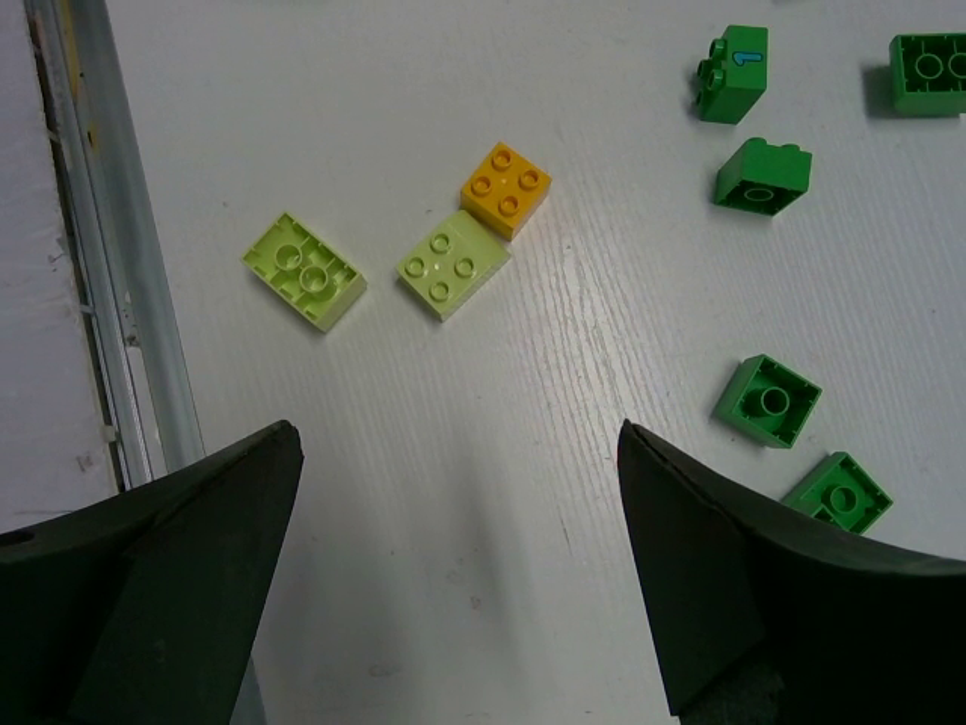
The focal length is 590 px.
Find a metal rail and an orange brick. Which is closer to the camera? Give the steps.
Metal rail: pixel (106, 259), depth ≈ 30.8 cm
Orange brick: pixel (507, 189), depth ≈ 28.0 cm
Depths: 28.0 < 30.8
Closer to the camera: orange brick
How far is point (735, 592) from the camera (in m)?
0.082
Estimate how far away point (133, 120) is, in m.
0.302
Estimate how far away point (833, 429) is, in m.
0.287
